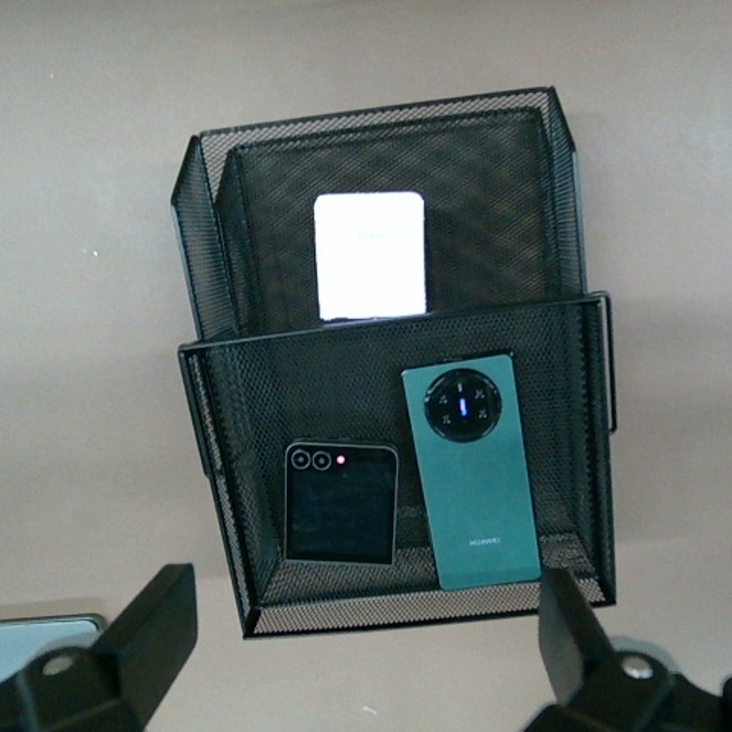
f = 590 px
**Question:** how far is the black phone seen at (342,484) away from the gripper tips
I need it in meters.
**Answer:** 0.231 m

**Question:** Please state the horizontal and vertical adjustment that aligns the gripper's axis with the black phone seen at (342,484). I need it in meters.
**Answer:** left by 0.034 m, down by 0.043 m

